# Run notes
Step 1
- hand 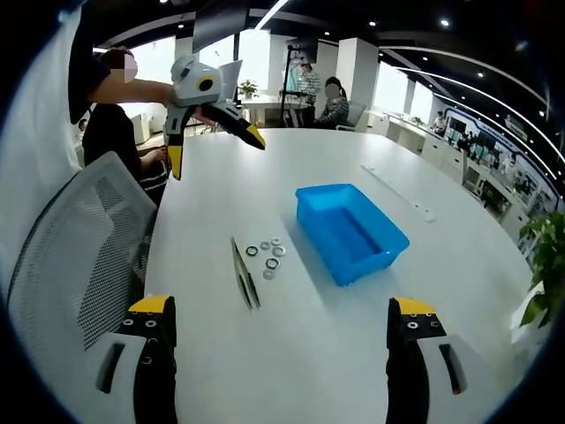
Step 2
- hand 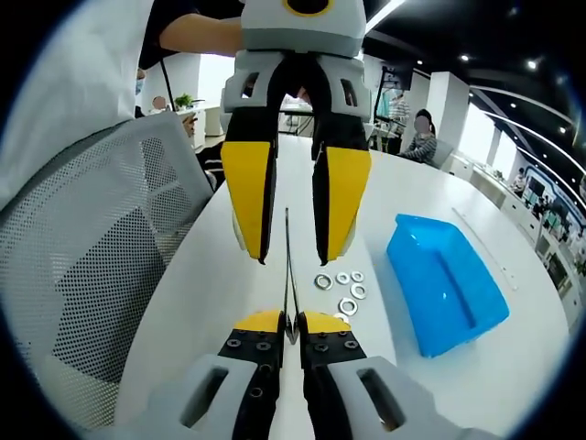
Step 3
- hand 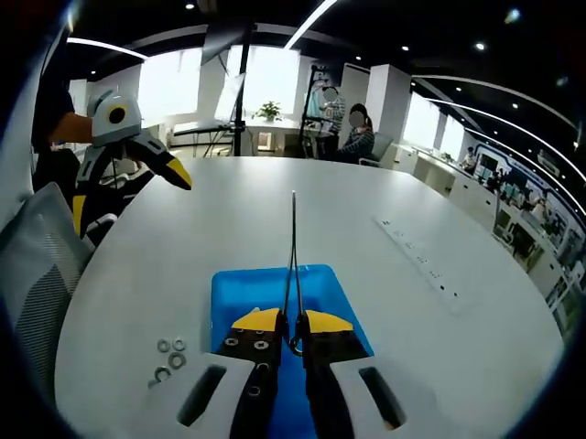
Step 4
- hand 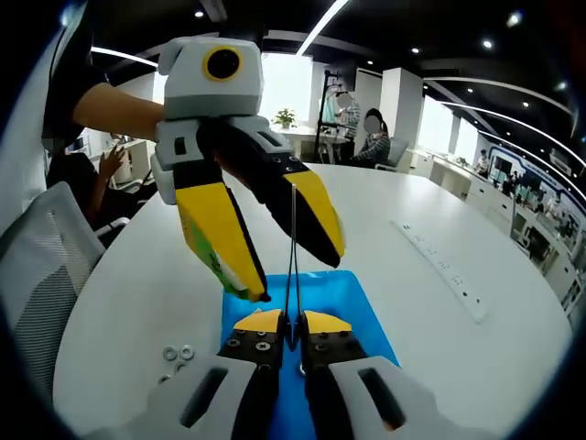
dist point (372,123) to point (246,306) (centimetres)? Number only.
224.1

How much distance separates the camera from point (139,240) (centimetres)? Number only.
25.9

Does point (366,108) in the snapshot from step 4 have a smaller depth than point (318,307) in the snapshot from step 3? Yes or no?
no

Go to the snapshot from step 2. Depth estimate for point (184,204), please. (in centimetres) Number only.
25.8

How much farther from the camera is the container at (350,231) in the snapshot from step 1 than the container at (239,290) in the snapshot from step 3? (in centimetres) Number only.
12.4

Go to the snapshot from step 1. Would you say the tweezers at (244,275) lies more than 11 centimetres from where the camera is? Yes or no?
yes

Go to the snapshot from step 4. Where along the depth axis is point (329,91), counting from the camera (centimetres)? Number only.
161.3

